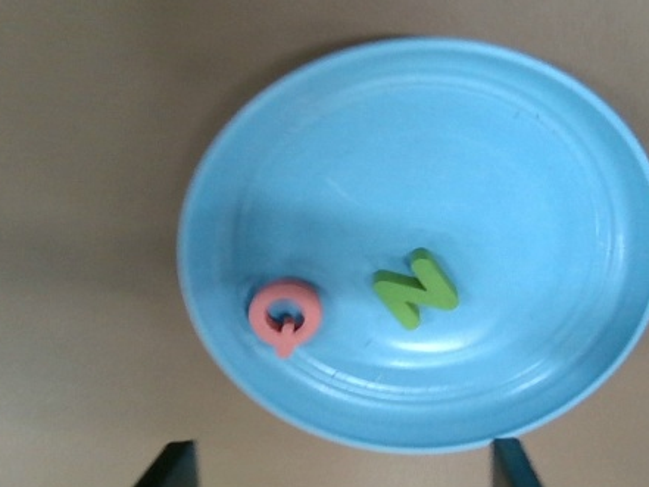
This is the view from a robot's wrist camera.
camera depth of point (136, 205) - 255 millimetres
measured depth of point (409, 83) - 206 millimetres
depth at point (483, 9) - 200 millimetres
camera-nearest of point (144, 443) and point (449, 392) - point (449, 392)
camera-to-point (183, 339) distance - 291 millimetres
point (564, 427) depth (from camera) - 295 millimetres
